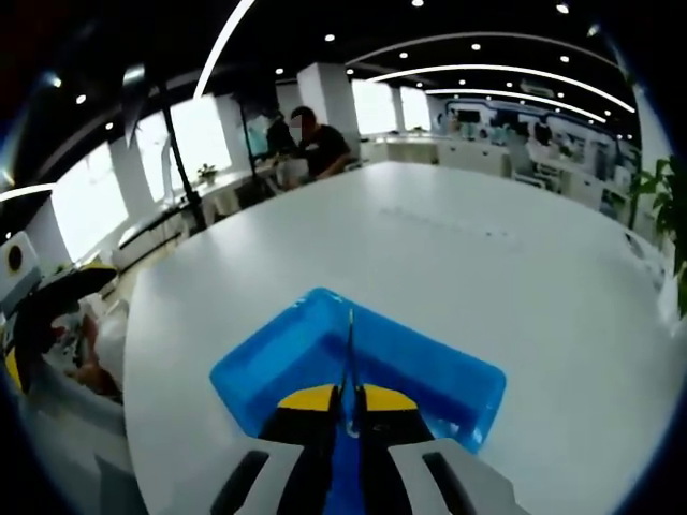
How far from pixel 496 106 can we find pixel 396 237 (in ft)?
18.608

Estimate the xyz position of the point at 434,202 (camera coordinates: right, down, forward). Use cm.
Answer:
(20.8, -17.0, 48.9)

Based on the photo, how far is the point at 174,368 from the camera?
0.199 meters

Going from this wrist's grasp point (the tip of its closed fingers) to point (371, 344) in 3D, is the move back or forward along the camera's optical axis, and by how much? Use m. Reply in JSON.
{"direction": "forward", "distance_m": 0.054}

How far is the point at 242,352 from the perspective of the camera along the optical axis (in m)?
0.154

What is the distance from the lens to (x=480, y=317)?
0.207m

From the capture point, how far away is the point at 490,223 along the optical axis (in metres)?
0.373

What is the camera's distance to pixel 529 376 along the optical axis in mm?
138

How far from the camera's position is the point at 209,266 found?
39.8 cm

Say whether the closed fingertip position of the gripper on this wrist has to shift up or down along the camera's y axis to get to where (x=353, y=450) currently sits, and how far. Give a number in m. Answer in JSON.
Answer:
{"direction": "down", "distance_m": 0.063}

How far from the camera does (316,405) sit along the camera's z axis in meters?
0.078

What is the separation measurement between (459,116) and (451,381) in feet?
17.694

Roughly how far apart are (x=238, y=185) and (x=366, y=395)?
2122 millimetres

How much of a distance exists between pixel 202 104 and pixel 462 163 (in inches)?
159.03

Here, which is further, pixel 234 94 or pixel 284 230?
pixel 234 94

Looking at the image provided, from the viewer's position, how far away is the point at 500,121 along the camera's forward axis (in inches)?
126.76

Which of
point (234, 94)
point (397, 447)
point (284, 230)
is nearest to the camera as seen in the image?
point (397, 447)

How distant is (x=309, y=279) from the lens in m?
0.309

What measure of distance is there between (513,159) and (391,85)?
452.3cm

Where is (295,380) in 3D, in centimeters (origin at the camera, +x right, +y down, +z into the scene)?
(-4.5, 9.4, 18.2)

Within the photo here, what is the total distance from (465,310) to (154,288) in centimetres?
57.8

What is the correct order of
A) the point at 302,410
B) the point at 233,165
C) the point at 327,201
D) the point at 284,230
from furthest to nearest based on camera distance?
1. the point at 233,165
2. the point at 327,201
3. the point at 284,230
4. the point at 302,410

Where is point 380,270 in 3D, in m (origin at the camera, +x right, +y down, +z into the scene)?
(0.046, -0.004, 0.301)

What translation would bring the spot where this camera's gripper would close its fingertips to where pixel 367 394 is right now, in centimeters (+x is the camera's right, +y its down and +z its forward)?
(0.6, -0.8, -3.4)

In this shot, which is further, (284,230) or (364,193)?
(364,193)

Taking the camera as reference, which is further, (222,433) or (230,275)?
(230,275)

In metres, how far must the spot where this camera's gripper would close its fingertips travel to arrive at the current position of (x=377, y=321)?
0.049
